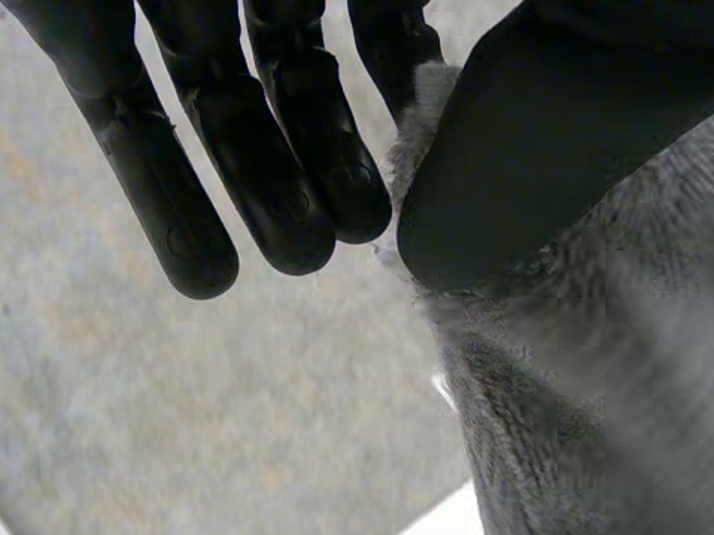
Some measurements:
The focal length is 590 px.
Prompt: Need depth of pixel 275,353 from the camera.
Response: 0.68 m.

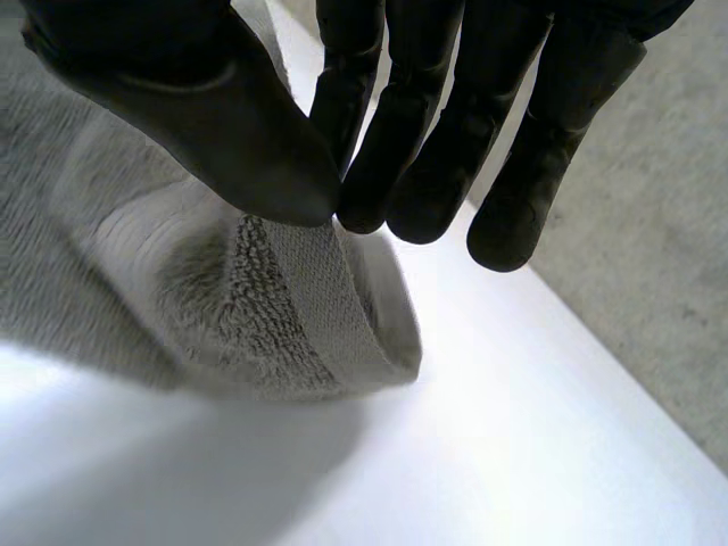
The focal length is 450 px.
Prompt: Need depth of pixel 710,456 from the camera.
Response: 0.56 m.

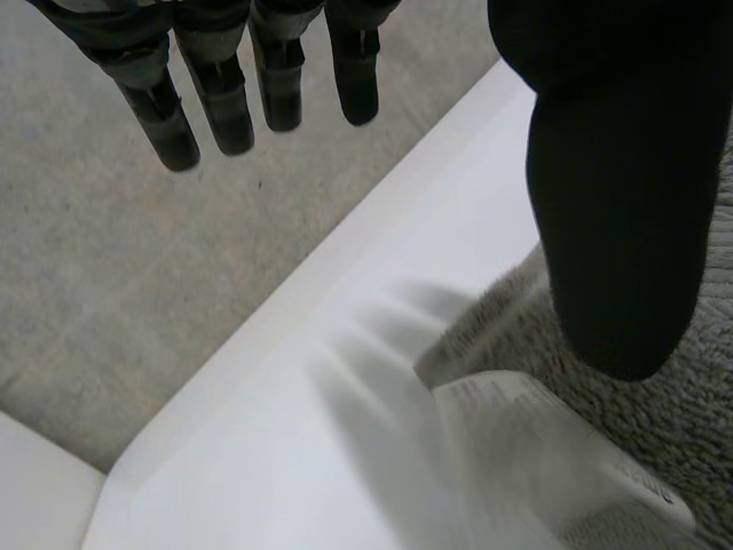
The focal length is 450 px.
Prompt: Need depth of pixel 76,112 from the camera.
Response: 0.45 m.

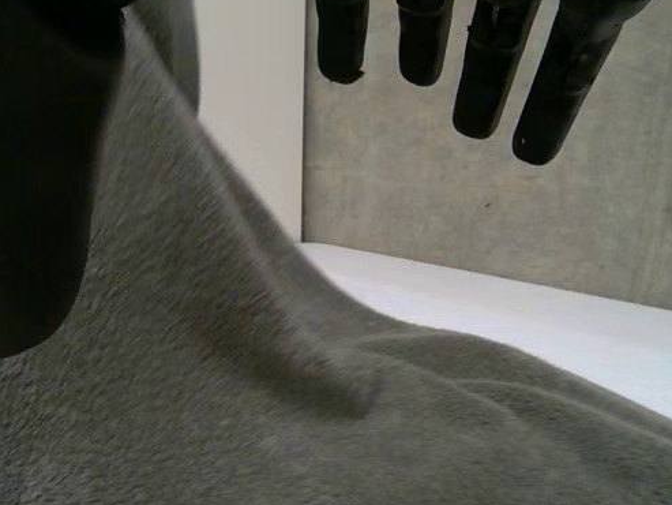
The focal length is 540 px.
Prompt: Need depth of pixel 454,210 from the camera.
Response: 0.81 m.

